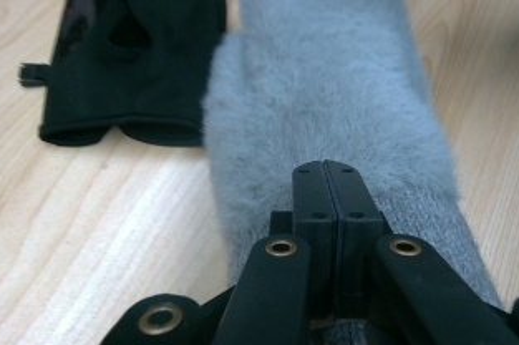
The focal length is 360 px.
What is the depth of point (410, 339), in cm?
6.0
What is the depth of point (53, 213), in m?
0.167
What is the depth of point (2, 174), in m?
0.172
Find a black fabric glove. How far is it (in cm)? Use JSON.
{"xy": [123, 78], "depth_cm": 18.1}
